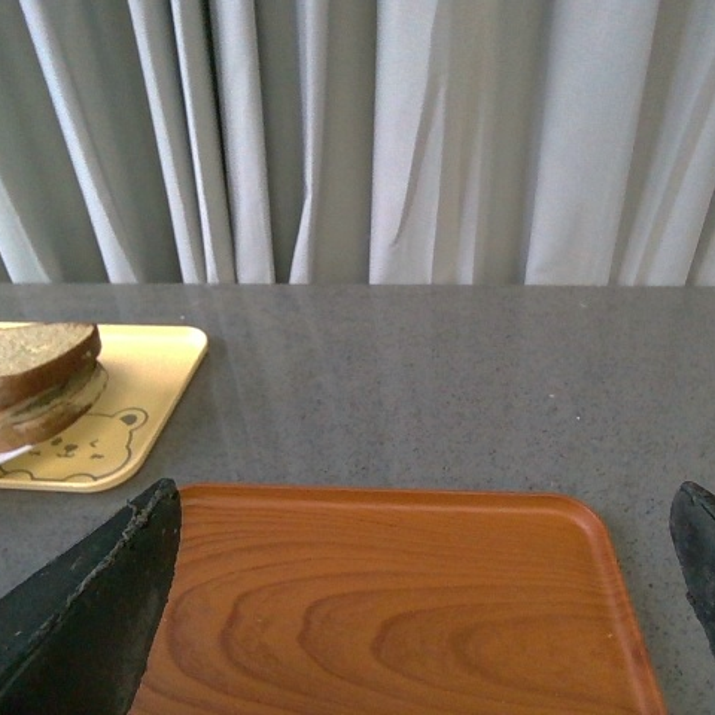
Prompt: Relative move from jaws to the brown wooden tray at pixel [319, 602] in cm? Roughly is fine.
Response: left: 4, down: 23, forward: 15

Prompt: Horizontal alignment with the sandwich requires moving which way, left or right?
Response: left

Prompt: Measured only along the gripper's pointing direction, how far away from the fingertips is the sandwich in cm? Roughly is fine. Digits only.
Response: 28

